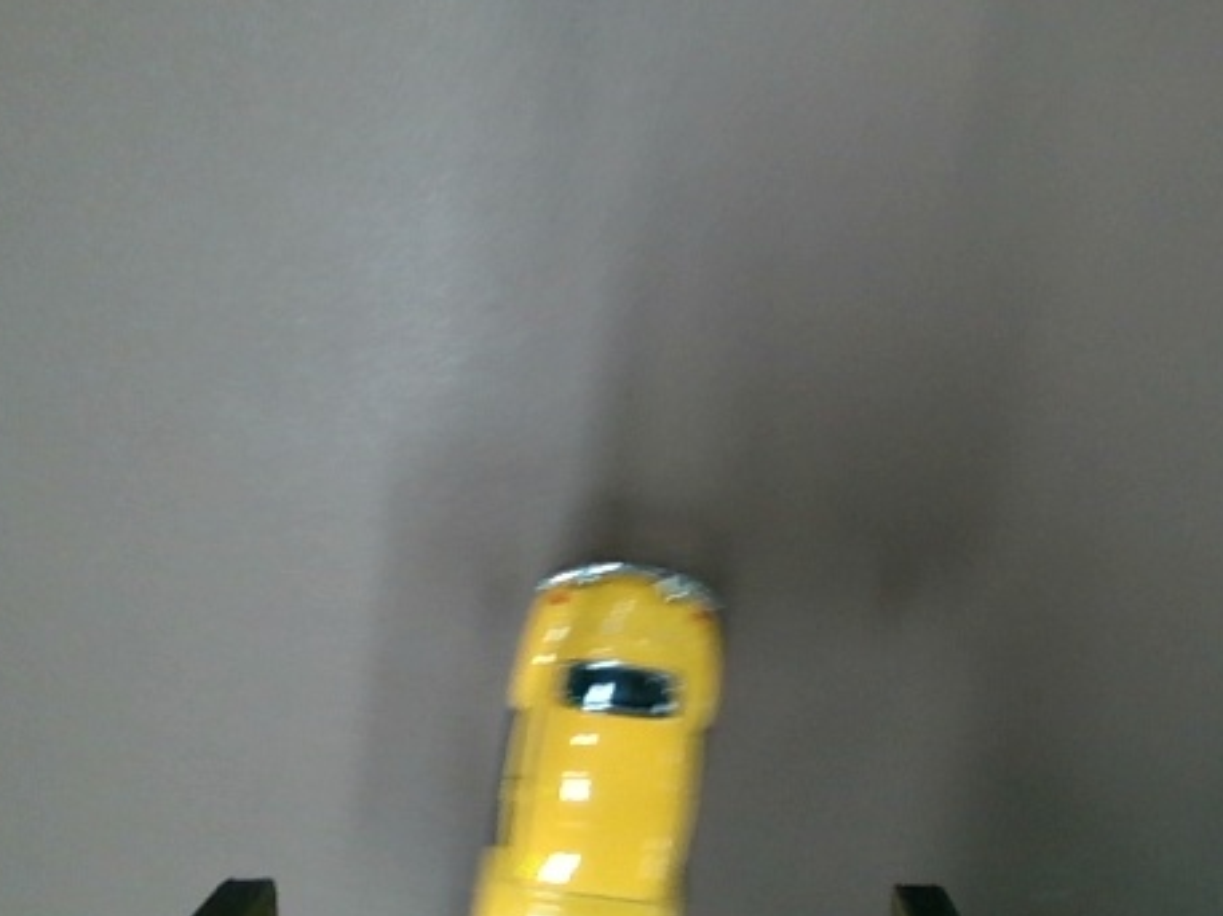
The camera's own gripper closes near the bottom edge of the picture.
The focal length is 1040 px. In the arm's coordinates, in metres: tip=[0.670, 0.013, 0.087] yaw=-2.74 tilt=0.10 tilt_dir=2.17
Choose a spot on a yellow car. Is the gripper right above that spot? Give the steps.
Yellow car: pixel (619, 668)
Going straight down, the gripper lands at: (597, 774)
Offset right in the image ≈ 0.005 m
Offset up in the image ≈ 0.021 m
Image right, in the arm's axes = (cos(yaw), sin(yaw)) = (cos(-2.74), sin(-2.74)) = (-0.920, -0.391)
Image up, in the arm's axes = (-sin(yaw), cos(yaw)) = (0.391, -0.920)
Move = offset right * image right + offset up * image up = 0.005 * (-0.920, -0.391) + 0.021 * (0.391, -0.920) = (0.004, -0.021) m
New position = tip + move = (0.670, 0.013) + (0.004, -0.021) = (0.674, -0.008) m
Distance to move = sqrt(0.004^2 + (-0.021)^2) = 0.021 m
Lined up (within 0.02 m)? 0.021 >= 0.02, so no
